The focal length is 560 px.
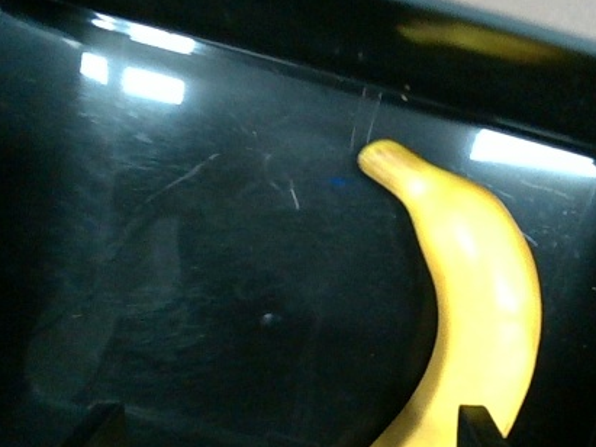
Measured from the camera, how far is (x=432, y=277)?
0.713 feet

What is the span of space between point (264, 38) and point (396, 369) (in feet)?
0.486

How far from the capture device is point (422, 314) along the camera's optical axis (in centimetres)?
24.0

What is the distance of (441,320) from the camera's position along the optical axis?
8.35 inches

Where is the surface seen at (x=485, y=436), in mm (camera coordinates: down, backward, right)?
(50, -129, 44)

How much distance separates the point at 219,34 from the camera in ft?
0.751

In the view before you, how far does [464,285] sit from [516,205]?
0.168ft

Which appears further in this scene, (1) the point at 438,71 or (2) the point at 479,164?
(2) the point at 479,164

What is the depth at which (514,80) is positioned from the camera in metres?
0.175

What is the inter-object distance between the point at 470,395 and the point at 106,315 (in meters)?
0.159

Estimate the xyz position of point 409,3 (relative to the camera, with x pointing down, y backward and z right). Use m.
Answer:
(-0.053, -0.134, 0.027)

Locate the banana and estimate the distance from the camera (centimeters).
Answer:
[467,347], 20.1 centimeters

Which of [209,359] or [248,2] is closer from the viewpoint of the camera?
[248,2]

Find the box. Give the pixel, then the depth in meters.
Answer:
[150, 277], 0.251 meters

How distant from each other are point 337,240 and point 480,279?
0.213 feet

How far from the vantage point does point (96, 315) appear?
0.836ft

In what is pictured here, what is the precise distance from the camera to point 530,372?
0.656ft

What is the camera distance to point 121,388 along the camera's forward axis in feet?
0.844

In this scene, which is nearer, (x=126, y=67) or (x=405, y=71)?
(x=405, y=71)
